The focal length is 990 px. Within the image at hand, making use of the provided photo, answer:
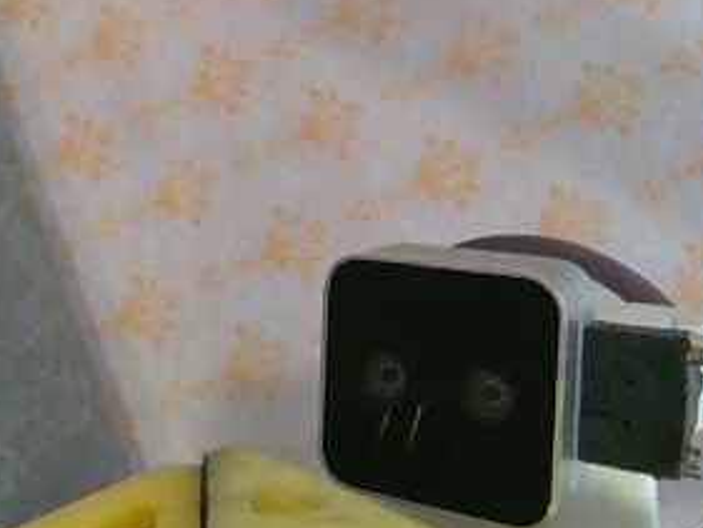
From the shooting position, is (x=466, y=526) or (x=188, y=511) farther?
(x=466, y=526)

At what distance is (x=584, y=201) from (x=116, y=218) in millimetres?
349

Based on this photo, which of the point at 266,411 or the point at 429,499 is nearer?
the point at 429,499

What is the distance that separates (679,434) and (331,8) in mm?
626

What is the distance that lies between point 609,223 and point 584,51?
0.410ft

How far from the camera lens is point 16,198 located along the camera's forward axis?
0.673 metres

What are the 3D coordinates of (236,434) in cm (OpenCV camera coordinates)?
(-8.6, 12.4, 73.8)

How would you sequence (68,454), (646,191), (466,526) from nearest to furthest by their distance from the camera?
(466,526)
(68,454)
(646,191)

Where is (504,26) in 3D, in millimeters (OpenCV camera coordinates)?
(111, -176, 732)

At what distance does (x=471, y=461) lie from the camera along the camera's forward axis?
173 millimetres

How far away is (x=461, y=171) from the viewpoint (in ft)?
2.396

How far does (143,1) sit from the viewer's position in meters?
0.772

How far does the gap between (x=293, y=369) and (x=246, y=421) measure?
5.2 centimetres

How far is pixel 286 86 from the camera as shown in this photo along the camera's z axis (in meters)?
0.752

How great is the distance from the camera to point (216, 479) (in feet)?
0.281

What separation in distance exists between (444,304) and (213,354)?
0.588 m

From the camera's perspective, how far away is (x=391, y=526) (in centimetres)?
8.0

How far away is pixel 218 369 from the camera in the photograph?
2.440 feet

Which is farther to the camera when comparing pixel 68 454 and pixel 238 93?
pixel 238 93

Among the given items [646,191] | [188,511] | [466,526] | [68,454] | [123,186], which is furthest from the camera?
[123,186]

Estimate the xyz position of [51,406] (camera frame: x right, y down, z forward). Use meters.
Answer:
(-0.185, 0.088, 0.599)

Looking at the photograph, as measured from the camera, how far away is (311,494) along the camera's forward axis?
0.084 m

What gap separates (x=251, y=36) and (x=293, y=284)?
0.197 metres
